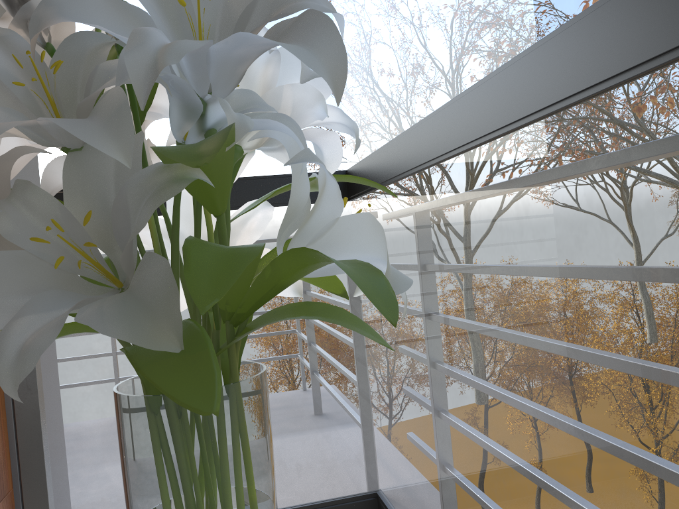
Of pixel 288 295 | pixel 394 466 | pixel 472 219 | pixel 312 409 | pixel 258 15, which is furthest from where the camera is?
pixel 312 409

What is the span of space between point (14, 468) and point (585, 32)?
5.49ft

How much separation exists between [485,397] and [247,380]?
2055cm

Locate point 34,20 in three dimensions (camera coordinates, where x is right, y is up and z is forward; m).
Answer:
(-0.21, 0.16, 0.40)

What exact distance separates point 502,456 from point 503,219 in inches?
94.8

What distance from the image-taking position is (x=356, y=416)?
21.9ft

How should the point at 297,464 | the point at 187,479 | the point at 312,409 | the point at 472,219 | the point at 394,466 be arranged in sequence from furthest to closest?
the point at 312,409 → the point at 297,464 → the point at 394,466 → the point at 472,219 → the point at 187,479

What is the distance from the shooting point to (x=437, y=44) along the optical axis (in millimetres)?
3053

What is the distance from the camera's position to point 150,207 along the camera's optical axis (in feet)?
1.34

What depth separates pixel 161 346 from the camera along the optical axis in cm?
39

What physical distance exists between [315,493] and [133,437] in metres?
6.22

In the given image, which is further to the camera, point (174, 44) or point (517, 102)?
point (517, 102)

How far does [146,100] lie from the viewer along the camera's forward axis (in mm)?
358

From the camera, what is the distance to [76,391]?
353 cm

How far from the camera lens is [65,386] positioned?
6518 mm

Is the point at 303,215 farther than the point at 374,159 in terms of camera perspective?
No

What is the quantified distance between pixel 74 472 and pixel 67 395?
281 cm

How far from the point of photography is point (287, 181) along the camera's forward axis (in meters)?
1.74

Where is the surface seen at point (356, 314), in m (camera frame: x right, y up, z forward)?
(0.19, -0.76, 6.77)

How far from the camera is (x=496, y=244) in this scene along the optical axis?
2845mm

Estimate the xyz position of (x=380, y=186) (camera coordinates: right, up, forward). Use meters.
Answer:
(0.05, 0.07, 0.65)

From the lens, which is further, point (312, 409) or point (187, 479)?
point (312, 409)

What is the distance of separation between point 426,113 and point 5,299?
2871mm
